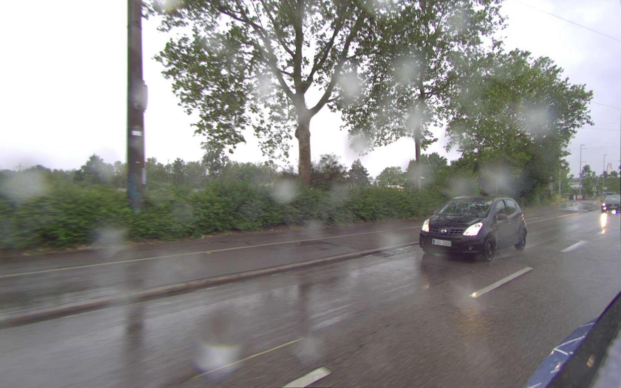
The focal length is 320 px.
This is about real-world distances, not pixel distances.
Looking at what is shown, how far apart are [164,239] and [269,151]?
336 inches

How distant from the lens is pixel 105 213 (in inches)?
322

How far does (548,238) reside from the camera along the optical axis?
1060 cm

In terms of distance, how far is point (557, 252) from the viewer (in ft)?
26.9

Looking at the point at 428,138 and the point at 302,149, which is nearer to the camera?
the point at 302,149

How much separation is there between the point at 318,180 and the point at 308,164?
85 centimetres

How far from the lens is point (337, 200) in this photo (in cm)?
1348

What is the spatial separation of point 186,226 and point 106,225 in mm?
1985

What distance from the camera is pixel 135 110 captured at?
8.81 meters

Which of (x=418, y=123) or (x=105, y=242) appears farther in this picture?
(x=418, y=123)

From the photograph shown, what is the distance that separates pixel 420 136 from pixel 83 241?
18012 mm

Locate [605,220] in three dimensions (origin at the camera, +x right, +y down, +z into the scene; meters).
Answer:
(16.87, 1.63, 18.12)

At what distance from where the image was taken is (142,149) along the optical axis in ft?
29.5

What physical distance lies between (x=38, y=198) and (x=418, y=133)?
18.6 meters

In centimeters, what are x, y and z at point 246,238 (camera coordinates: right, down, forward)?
(-176, 137, 945)

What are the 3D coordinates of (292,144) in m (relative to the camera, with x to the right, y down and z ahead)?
(-0.71, -2.29, 16.49)

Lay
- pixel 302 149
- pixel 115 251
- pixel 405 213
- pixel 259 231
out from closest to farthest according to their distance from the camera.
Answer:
pixel 115 251, pixel 259 231, pixel 302 149, pixel 405 213

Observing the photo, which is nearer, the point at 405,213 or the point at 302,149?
the point at 302,149

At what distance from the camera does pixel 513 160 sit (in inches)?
1059

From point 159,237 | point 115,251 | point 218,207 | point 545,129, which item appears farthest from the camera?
point 545,129

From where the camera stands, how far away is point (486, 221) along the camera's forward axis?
7248 millimetres

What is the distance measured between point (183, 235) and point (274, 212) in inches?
122

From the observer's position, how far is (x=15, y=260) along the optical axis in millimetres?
6601
